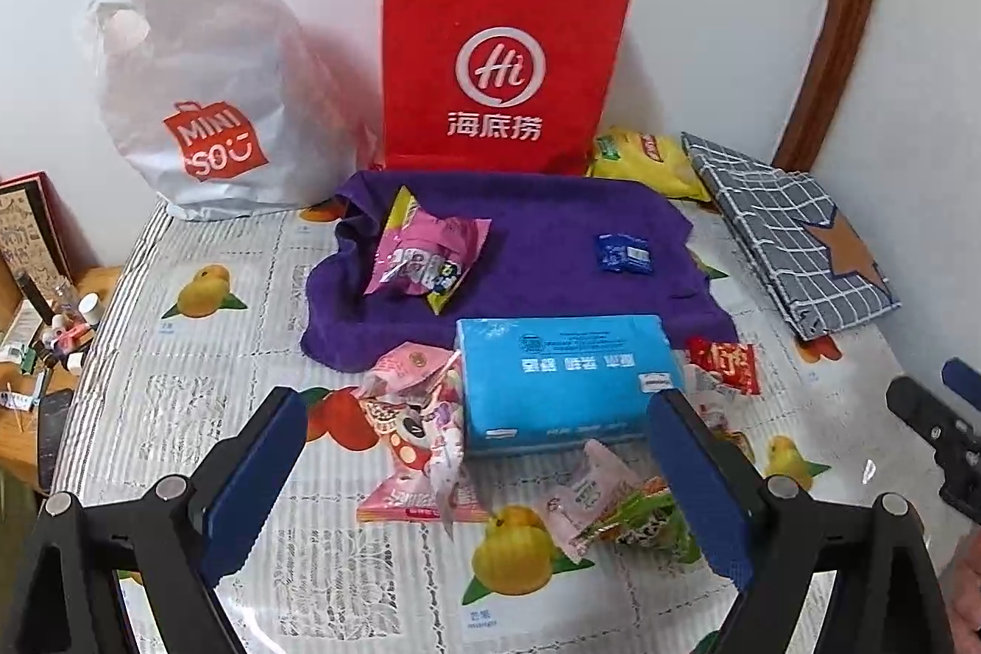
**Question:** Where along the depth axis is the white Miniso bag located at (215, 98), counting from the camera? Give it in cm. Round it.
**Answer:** Its depth is about 32 centimetres.

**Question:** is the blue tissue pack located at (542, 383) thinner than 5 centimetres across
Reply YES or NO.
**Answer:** NO

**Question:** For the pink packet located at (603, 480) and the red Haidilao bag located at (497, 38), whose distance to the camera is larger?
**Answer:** The red Haidilao bag.

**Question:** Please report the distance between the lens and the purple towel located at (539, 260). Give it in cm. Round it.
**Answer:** Somewhere near 44 centimetres.

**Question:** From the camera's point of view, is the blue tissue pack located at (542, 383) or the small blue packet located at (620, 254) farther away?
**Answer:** The small blue packet is further.

